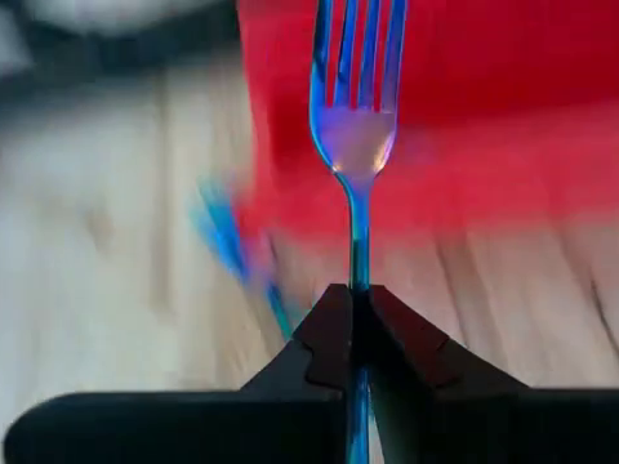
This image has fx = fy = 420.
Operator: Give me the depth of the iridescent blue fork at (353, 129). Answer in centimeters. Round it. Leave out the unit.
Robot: 11
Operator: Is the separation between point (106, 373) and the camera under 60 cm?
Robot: yes
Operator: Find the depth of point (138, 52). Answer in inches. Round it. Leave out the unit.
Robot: 13
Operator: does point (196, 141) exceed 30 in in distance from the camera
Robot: no
